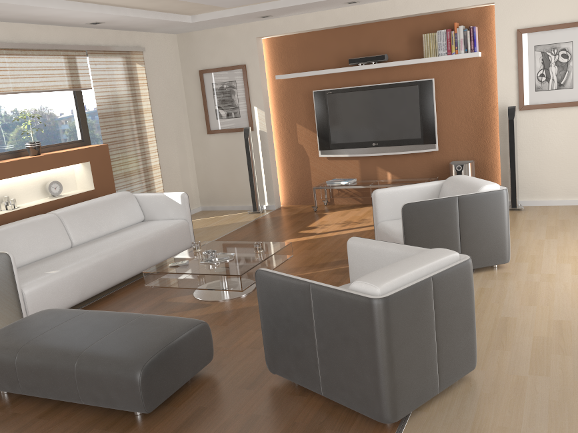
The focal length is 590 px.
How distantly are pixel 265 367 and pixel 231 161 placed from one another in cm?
514

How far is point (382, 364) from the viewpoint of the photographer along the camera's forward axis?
2.63 metres

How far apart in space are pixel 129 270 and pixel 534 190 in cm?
454

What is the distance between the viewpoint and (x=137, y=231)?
5.90m

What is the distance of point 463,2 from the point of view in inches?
259

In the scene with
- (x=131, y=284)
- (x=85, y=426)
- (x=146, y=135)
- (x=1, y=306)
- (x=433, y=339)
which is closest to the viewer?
(x=433, y=339)

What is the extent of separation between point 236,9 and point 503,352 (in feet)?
16.8

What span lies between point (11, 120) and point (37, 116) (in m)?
0.39

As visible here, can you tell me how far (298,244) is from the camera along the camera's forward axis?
623cm

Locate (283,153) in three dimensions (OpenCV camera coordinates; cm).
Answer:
(-7, -88, 824)

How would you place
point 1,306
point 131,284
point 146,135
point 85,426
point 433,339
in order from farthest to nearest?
point 146,135
point 131,284
point 1,306
point 85,426
point 433,339

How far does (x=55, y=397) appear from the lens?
3.27m

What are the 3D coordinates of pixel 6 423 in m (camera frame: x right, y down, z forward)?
(-1.51, 1.11, 3.23)

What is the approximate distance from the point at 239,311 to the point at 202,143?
4448mm

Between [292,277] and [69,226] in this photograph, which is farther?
[69,226]

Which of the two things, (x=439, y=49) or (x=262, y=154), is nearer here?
(x=439, y=49)

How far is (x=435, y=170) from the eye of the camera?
7.40 meters

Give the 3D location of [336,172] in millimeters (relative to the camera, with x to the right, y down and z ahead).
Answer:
(641, -591, 7975)

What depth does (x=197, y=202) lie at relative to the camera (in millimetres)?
8653

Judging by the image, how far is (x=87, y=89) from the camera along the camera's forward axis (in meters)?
6.70

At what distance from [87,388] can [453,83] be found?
5566mm

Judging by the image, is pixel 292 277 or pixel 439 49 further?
pixel 439 49

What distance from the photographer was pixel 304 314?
9.76ft
